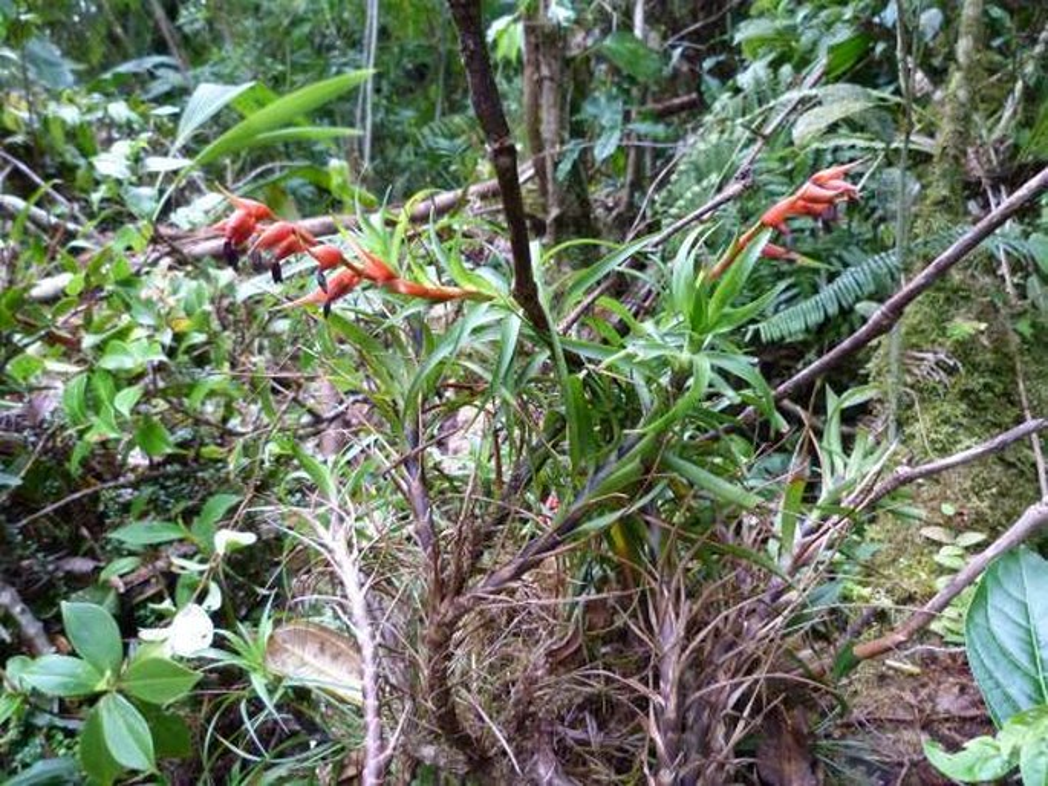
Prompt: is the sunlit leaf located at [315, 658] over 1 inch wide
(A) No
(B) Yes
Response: (B) Yes

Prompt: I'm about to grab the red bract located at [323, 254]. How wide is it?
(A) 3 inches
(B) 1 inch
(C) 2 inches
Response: (C) 2 inches

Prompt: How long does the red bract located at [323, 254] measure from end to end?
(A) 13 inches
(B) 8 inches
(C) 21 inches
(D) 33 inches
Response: (B) 8 inches

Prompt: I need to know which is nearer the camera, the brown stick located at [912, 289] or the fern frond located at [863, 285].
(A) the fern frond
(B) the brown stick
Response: (B) the brown stick

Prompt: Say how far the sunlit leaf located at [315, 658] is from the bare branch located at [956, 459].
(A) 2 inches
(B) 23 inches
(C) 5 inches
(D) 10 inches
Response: (B) 23 inches

